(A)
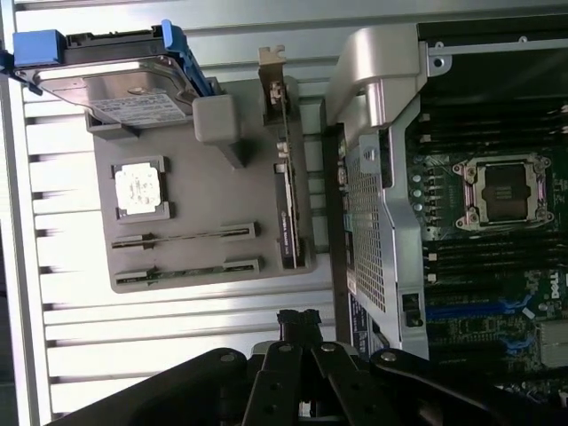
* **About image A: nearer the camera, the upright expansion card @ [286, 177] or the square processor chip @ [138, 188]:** The upright expansion card.
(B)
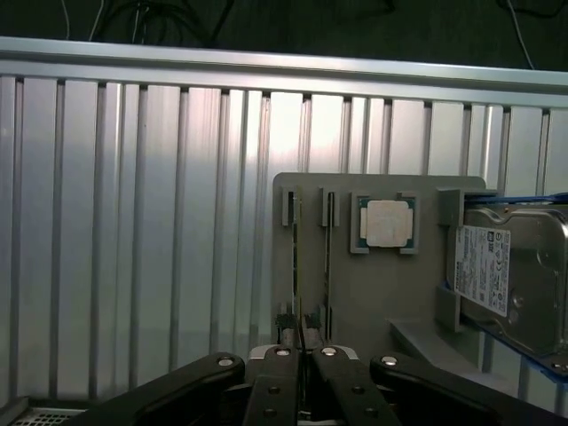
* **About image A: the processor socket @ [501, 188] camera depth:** 35.3 centimeters.
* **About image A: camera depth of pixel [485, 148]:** 35.3 centimeters.
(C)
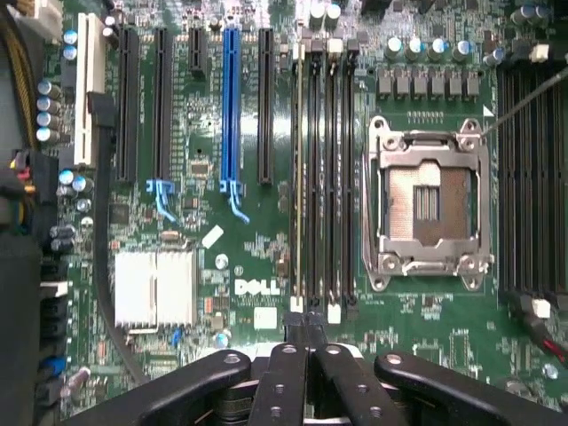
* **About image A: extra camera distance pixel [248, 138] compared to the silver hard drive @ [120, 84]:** 12.0 centimeters.
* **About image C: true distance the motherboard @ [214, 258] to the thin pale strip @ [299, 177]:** 6.9 centimeters.
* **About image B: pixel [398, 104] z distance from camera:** 34.1 centimeters.
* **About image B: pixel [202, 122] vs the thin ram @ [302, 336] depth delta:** 21.2 centimeters.
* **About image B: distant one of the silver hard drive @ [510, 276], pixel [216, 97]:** Pixel [216, 97].
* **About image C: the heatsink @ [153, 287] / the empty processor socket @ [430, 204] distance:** 16.8 centimeters.
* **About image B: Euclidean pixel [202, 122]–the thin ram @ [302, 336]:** 26.6 centimeters.
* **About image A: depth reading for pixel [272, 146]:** 35.9 centimeters.
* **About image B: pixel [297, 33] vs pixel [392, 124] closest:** Pixel [392, 124].
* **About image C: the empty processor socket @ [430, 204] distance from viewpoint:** 20.6 centimeters.
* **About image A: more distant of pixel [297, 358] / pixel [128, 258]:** Pixel [128, 258].
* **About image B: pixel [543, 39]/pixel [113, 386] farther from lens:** Pixel [543, 39].
